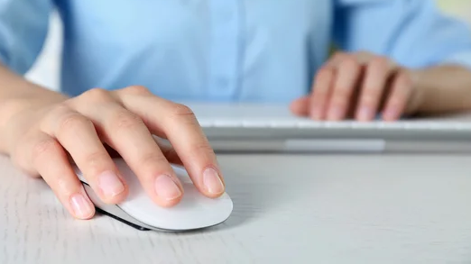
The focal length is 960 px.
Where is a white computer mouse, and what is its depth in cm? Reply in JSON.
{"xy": [162, 216], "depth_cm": 53.0}
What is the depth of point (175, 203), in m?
0.537
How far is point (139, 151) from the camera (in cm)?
56.7
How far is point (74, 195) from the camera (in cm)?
56.3
